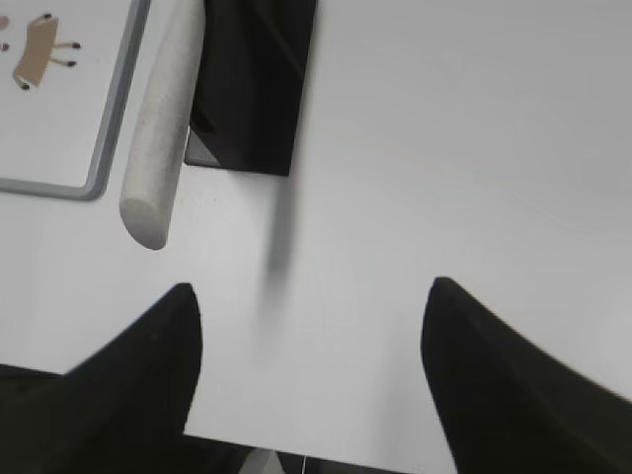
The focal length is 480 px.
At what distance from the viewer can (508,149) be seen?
13.47 inches

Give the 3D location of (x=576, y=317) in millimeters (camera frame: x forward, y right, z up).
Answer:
(317, 168, -64)

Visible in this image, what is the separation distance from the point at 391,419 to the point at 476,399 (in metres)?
0.243

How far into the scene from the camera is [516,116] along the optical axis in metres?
0.347

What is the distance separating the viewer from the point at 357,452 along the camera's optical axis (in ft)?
1.016

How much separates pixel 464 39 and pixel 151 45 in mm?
238

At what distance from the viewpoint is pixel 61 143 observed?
35.7cm

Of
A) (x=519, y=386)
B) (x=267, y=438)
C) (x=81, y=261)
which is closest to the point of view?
(x=519, y=386)

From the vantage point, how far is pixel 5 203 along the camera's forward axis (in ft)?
1.161

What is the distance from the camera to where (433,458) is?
0.307m

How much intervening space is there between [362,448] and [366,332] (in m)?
0.072

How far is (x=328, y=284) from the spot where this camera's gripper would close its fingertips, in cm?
21.0

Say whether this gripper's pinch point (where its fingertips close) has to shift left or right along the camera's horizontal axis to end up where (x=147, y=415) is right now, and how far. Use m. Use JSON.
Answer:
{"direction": "left", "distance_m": 0.029}

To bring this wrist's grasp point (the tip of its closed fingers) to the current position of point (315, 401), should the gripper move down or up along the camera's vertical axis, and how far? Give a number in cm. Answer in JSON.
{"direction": "down", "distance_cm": 9.3}

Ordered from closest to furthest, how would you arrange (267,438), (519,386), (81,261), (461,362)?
(519,386)
(461,362)
(267,438)
(81,261)

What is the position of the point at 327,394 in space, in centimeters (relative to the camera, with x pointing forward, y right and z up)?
(31.7, 0.6, -11.5)

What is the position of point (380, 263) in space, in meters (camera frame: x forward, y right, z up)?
(0.331, 0.043, -0.030)

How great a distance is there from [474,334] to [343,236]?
0.246 m

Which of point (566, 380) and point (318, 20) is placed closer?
point (566, 380)

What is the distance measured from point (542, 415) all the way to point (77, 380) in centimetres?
6.9

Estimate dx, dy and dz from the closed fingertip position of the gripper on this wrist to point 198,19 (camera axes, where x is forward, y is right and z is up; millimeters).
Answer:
(110, -55, 120)

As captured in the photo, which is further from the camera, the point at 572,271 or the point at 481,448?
the point at 572,271

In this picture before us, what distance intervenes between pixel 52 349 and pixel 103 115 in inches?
6.63

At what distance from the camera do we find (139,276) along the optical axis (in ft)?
1.112

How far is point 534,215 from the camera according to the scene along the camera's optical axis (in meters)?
0.331

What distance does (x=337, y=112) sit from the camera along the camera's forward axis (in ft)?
1.168

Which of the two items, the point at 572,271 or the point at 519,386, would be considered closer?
the point at 519,386
